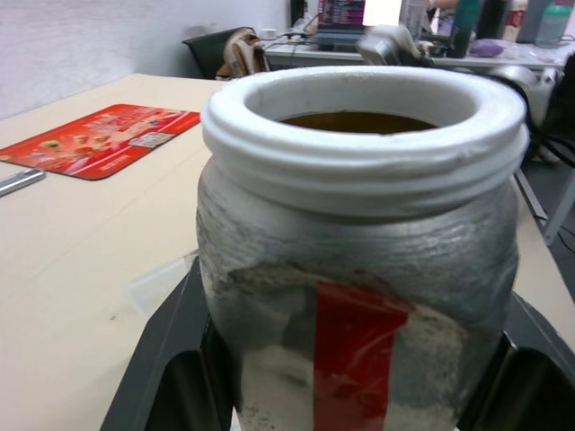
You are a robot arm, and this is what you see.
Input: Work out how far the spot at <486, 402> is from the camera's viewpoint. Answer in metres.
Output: 0.064
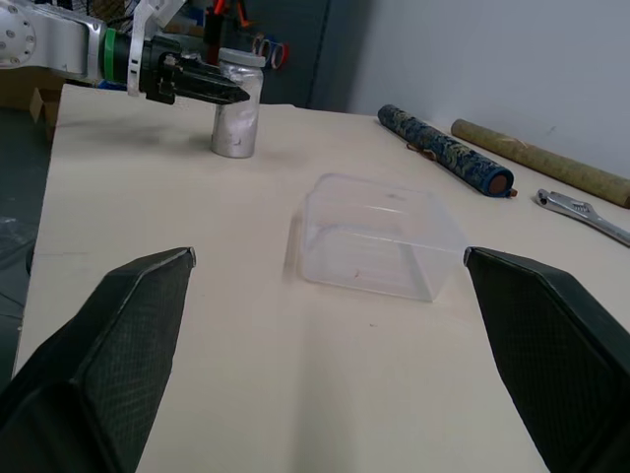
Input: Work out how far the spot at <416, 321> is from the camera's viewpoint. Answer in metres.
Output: 0.246
